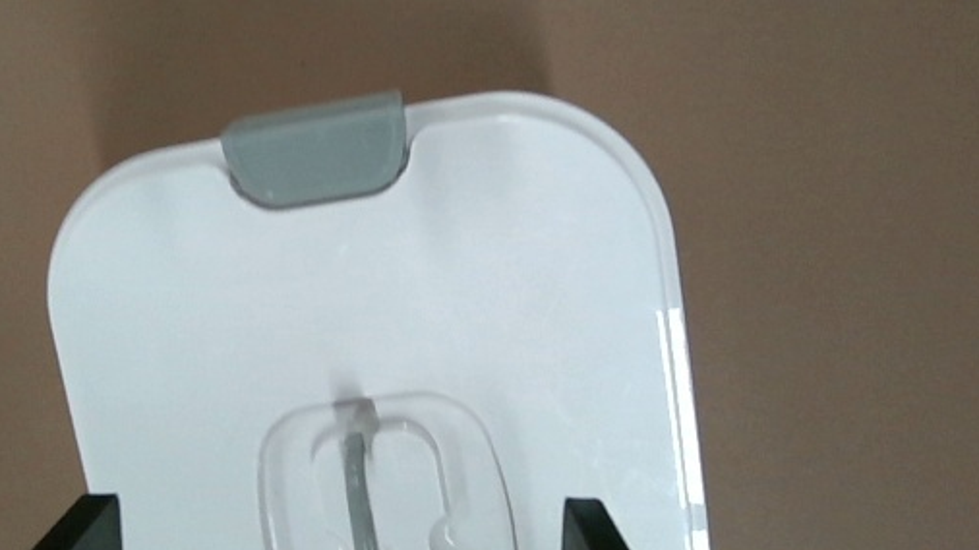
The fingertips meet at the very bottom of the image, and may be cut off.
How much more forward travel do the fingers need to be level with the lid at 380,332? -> 107 mm
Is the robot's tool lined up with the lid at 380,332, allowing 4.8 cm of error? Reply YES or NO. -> YES
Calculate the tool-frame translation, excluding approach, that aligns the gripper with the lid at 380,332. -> 7 mm right and 25 mm up
